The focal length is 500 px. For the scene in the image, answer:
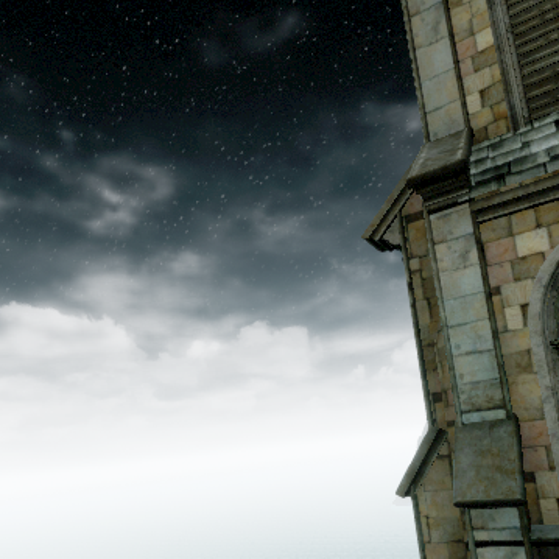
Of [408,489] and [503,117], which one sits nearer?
[408,489]

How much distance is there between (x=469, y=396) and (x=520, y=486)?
5.17 feet

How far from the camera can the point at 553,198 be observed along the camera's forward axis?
23.7 ft

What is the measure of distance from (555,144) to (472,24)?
10.6 ft

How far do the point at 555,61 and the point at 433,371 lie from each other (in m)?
5.51

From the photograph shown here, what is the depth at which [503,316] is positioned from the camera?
7263mm

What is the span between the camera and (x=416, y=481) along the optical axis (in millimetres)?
8075

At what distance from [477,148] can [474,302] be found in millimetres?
2945

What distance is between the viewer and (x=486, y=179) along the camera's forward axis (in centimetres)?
790

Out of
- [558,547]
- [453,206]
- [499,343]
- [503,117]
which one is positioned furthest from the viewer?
[503,117]

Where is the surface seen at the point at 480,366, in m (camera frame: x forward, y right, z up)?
(7.20, 3.05, -1.35)

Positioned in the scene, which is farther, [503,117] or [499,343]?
[503,117]

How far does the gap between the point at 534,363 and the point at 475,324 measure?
1.02 m

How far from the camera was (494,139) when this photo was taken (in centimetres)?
879

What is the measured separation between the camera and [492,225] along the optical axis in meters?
7.71

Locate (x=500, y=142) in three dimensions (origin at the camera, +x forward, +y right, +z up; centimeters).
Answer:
(861, 375, 221)

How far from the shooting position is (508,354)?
708 cm

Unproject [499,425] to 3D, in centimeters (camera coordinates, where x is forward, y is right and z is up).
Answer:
(677, 321, -215)

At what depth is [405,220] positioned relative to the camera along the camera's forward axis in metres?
9.45

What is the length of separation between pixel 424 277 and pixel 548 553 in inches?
192

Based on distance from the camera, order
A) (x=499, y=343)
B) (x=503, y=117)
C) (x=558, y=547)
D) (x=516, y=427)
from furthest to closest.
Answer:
(x=503, y=117) → (x=499, y=343) → (x=516, y=427) → (x=558, y=547)

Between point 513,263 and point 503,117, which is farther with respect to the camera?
point 503,117

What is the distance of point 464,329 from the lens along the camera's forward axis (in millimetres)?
7479
